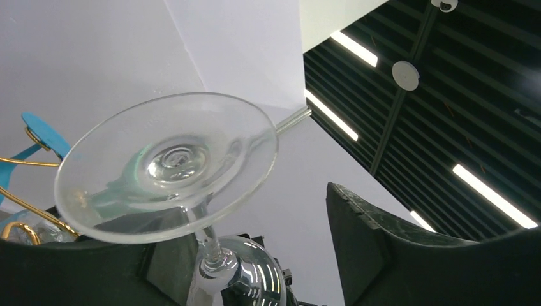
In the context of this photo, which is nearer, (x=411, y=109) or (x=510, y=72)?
(x=510, y=72)

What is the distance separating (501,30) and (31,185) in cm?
204.5

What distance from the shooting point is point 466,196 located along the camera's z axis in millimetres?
2254

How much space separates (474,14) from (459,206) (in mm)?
1634

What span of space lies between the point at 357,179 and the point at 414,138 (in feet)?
5.360

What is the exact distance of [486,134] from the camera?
1.789 m

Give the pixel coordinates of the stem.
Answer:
(208, 246)

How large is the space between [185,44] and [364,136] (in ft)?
8.330

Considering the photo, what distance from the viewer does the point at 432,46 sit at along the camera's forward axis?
5.687 feet

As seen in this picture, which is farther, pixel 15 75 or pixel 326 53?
pixel 326 53

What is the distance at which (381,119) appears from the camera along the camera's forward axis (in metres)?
2.527

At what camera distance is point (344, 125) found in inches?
120.71

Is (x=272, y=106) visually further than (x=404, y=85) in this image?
No

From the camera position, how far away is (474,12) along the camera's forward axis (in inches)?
56.79

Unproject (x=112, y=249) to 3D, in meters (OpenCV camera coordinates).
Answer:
(-0.038, 0.023, 0.065)

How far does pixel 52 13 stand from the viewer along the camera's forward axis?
486 millimetres

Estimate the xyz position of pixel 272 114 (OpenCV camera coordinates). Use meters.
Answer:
(0.006, -0.152, 1.068)

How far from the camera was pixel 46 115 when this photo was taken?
0.593 meters
